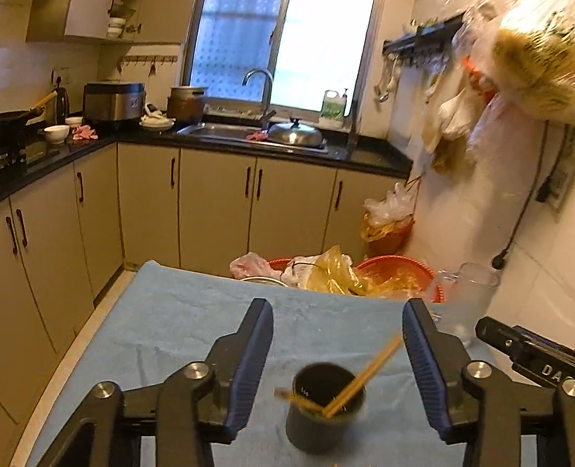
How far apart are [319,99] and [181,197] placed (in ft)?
3.409

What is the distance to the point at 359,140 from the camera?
1899mm

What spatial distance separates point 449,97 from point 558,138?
1.644 ft

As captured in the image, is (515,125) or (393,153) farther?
(393,153)

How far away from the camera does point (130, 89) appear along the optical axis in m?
1.383

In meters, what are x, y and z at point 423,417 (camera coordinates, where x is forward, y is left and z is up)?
(0.396, -0.187, -0.273)

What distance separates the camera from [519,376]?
54.0 cm

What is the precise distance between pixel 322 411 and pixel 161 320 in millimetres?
326

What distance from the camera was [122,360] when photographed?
16.76 inches

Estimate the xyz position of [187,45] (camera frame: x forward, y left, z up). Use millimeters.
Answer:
(1757, 670, 1149)

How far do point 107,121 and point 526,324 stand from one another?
5.821 feet

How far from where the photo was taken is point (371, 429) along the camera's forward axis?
1.248 ft

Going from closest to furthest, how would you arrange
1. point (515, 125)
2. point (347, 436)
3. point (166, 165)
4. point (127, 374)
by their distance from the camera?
point (347, 436) → point (127, 374) → point (515, 125) → point (166, 165)

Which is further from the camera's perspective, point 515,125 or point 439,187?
point 439,187

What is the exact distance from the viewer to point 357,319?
59.5 centimetres

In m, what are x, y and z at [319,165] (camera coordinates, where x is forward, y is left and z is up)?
(1.451, -0.141, 0.306)

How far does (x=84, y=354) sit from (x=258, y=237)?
1238 mm

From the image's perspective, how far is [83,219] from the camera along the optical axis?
1.258 metres

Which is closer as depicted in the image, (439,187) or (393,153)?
(439,187)

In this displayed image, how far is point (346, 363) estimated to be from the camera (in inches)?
19.39

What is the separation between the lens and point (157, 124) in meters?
1.486

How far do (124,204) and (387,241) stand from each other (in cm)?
131.3

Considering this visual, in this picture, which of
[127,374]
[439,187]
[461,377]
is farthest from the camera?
[439,187]
